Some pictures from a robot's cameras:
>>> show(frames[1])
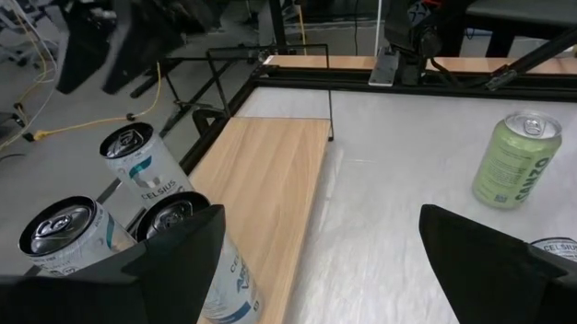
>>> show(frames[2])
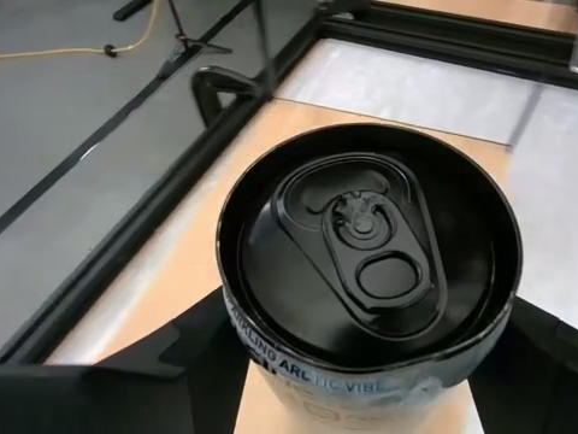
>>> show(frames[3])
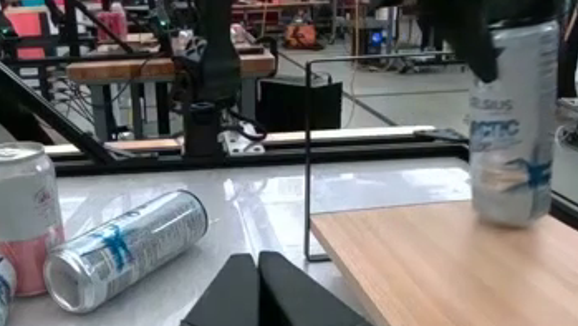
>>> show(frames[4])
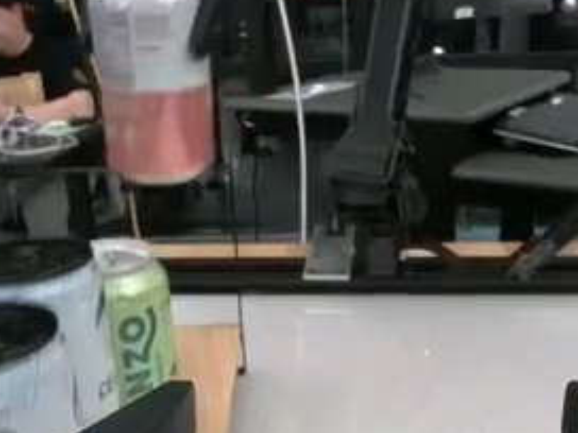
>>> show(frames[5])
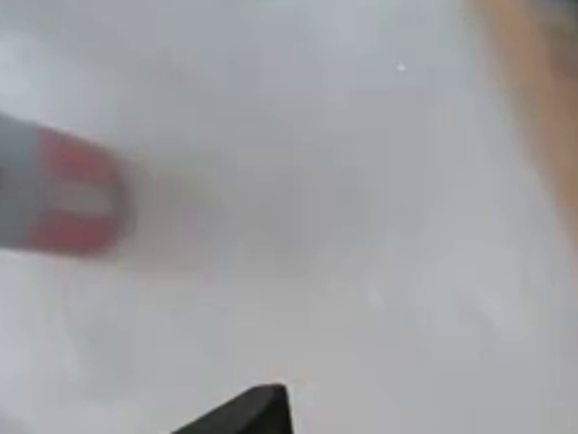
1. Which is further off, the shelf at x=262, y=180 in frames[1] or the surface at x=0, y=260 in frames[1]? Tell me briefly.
The farther one is the surface at x=0, y=260 in frames[1].
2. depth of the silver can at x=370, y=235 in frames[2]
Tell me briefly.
I'd estimate 0.072 m.
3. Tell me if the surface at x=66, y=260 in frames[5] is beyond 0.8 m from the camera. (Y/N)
N.
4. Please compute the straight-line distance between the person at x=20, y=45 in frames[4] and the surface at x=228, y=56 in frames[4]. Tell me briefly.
2.156 m or so.
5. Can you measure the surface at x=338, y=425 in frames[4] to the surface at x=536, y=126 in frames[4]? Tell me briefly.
That's roughly 0.761 m.
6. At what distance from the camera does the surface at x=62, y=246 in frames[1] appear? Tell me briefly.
About 0.212 m from the camera.
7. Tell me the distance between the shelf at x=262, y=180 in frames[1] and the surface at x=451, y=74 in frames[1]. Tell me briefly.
The distance is about 0.465 m.
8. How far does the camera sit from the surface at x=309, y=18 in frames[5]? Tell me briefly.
0.443 m, roughly.
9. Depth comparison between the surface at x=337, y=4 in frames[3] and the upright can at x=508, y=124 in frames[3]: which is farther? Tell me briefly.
Farther: the surface at x=337, y=4 in frames[3]
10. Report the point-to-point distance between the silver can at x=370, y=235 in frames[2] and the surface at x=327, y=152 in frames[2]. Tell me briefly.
Somewhere around 0.021 m.
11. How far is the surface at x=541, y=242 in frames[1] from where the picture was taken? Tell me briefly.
Close to 0.305 m.
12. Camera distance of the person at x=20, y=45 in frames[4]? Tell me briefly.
Approximately 2.351 m.
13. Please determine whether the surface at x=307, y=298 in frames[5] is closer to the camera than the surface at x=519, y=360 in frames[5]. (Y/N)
N.
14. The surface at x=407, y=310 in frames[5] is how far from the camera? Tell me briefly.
Somewhere near 0.391 m.
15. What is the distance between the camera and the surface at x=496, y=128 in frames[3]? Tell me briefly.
Roughly 0.441 m from the viewpoint.
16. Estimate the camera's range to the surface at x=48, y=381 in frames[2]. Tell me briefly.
Looks like 0.036 m.
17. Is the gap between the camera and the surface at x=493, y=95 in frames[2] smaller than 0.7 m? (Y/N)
Y.
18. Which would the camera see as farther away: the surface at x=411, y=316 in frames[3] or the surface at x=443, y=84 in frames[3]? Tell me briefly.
It would be the surface at x=443, y=84 in frames[3].
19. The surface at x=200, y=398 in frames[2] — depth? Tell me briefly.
That's 0.065 m.
